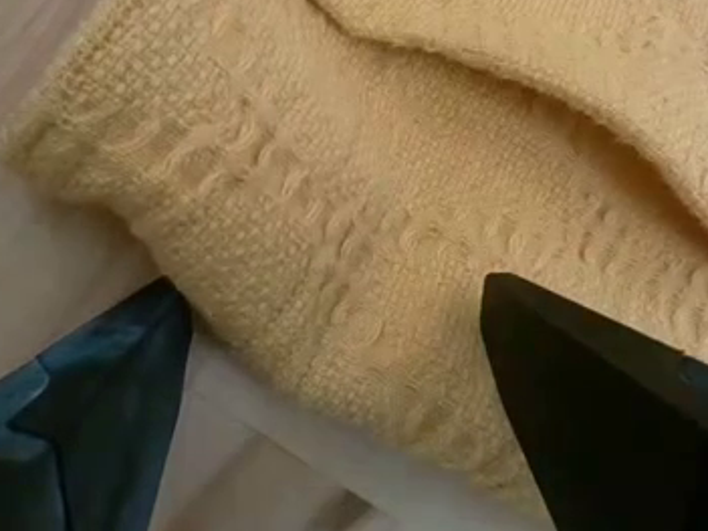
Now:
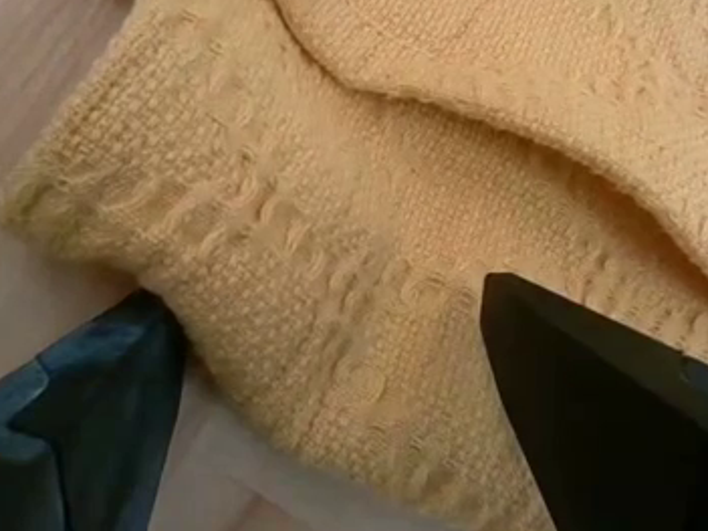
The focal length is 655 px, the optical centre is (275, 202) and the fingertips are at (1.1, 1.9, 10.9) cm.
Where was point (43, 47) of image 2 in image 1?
out of view
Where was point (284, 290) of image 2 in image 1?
[279, 234]
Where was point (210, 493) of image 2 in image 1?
[211, 430]
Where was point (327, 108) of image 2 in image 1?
[331, 56]
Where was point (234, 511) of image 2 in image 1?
[234, 448]
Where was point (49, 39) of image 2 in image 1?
out of view
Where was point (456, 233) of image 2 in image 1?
[457, 183]
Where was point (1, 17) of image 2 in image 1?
out of view
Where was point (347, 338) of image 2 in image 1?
[345, 283]
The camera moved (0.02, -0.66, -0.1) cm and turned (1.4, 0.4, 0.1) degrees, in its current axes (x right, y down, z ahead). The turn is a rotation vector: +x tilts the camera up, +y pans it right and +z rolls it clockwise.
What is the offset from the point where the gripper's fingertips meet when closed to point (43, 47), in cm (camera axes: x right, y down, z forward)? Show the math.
Same point in image 1: out of view, so can't triangulate
Estimated depth ≈ 11.1 cm
Right of the camera = (x − centre x) × depth ÷ focal length = (43 − 275) × 11.1 ÷ 655 = -3.9 cm
Down from the camera = (y − centre y) × depth ÷ focal length = (47 − 202) × 11.1 ÷ 655 = -2.6 cm
Offset = (right, down, depth) − fingertips = (-3.9, -2.6, 11.1) − (1.1, 1.9, 10.9) = (-5.0, -4.5, 0.2) cm
Between the fingers? no
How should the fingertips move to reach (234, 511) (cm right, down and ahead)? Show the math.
Same point in image 1: (234, 448)
Lens distortion: small
With the camera's turn undone = (234, 448) rotated by (-1.4, -0.4, -0.1) degrees = (229, 467)
Disparity in y = 467 − 511 = -44 px
Pixels from centre = 467 − 202 = 265 px
Depth = (focal length × move down − pixels from centre × move ahead) ÷ disparity = (655 × (-0.66) − 265 × (-0.1)) ÷ (-44) = (-432.3 − (-26.5)) ÷ (-44) = -405.8 ÷ (-44) = 9.2 cm
Right of the camera = (x − centre x) × depth ÷ focal length = (234 − 275) × 9.2 ÷ 655 = -0.6 cm
Down from the camera = (y − centre y) × depth ÷ focal length = (511 − 202) × 9.2 ÷ 655 = 4.3 cm
Offset = (right, down, depth) − fingertips = (-0.6, 4.3, 9.2) − (1.1, 1.9, 10.9) = (-1.7, 2.4, -1.7) cm
Between the fingers? maybe
